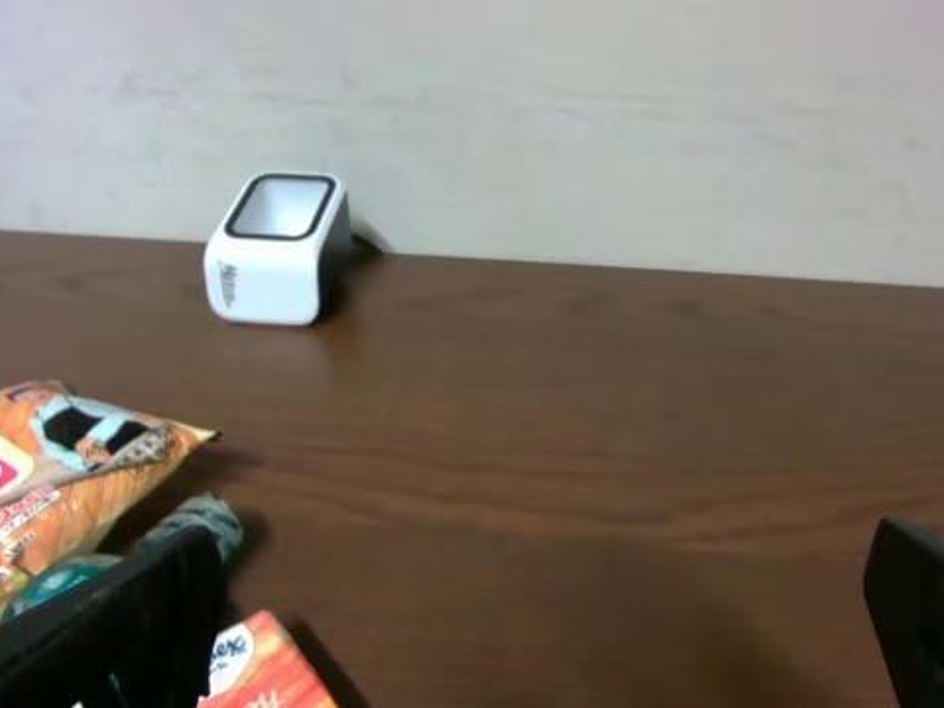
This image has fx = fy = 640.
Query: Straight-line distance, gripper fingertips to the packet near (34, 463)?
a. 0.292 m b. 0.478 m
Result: a
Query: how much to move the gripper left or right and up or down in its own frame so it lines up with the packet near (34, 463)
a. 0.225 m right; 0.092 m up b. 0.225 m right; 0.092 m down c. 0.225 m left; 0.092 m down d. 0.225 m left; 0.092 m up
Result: c
